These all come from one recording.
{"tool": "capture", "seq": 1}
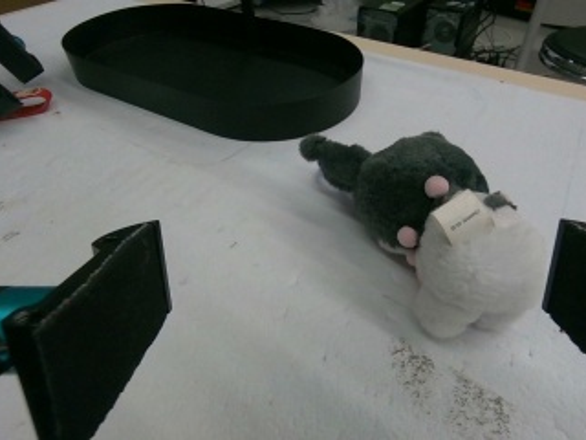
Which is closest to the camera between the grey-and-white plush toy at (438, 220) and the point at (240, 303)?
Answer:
the grey-and-white plush toy at (438, 220)
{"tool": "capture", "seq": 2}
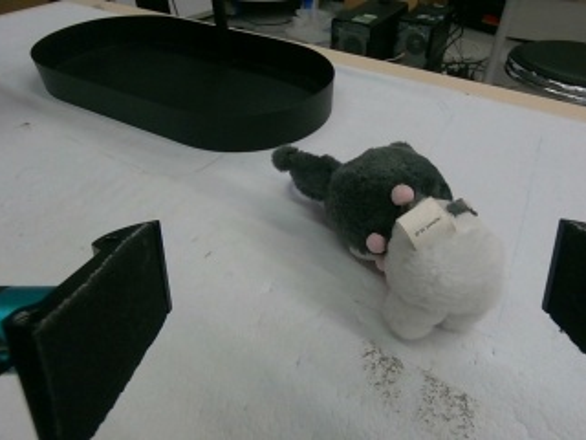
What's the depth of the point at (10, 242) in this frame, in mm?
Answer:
about 231 mm
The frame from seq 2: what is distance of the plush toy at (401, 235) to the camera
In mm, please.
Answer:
about 159 mm
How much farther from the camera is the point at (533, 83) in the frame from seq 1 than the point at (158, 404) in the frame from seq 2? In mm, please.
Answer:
217 mm
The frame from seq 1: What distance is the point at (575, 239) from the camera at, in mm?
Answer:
about 83 mm
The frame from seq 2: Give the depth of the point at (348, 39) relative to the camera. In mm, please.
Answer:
about 1489 mm
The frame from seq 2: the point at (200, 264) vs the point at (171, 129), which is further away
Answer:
the point at (171, 129)
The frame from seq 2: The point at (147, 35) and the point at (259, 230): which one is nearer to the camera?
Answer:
the point at (259, 230)
